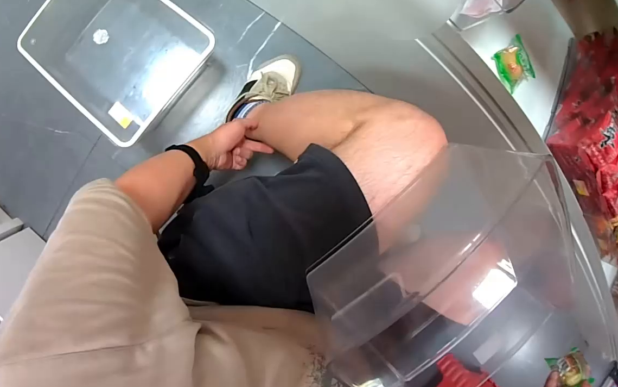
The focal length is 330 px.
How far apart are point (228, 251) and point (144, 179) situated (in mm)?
132

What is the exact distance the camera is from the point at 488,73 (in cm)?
45.3

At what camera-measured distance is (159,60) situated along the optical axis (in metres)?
0.70

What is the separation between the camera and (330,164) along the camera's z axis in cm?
40.6

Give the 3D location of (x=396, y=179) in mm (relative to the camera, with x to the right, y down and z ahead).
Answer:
(100, -14, 371)

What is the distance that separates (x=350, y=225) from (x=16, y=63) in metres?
0.99

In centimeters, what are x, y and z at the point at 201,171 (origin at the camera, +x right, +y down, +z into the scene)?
(-16.1, -3.2, 48.4)

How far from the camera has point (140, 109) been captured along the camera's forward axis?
0.71m

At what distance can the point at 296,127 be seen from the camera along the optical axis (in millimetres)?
487

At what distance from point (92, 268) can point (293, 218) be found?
23.6cm

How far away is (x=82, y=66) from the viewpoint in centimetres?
64.5

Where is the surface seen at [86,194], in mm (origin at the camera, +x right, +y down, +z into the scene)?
(-204, 5, 260)

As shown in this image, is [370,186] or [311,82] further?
[311,82]

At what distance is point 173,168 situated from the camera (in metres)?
0.41

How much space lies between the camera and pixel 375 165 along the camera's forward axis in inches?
14.82

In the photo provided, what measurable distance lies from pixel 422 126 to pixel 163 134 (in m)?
0.63

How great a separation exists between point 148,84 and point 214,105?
174 mm

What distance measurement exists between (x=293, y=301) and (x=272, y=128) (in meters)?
0.30

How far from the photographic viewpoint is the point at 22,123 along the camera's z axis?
0.65 meters
